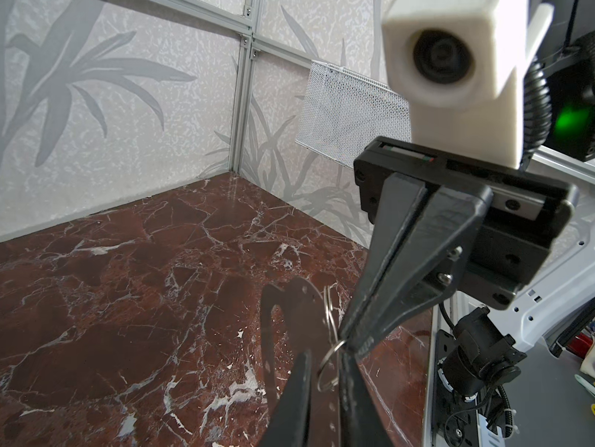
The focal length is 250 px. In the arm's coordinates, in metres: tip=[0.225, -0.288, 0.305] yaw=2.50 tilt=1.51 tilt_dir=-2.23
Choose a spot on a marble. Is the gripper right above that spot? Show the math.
Marble: pixel (115, 303)
Where the gripper would land: below the picture
Gap right in the picture ~ -0.250 m
Gap up in the picture ~ 0.223 m
Picture right, in the arm's axes = (cos(yaw), sin(yaw)) = (cos(2.50), sin(2.50)) = (-0.801, 0.598)
Picture up, in the arm's axes = (-sin(yaw), cos(yaw)) = (-0.598, -0.801)
Move = gap right * picture right + gap up * picture up = -0.250 * (-0.801, 0.598) + 0.223 * (-0.598, -0.801) = (0.067, -0.328) m
New position = tip + move = (0.225, -0.288) + (0.067, -0.328) = (0.292, -0.616) m
Length of the move = sqrt(0.067**2 + (-0.328)**2) = 0.335 m
Lined up (within 0.02 m)? 0.335 >= 0.02, so no
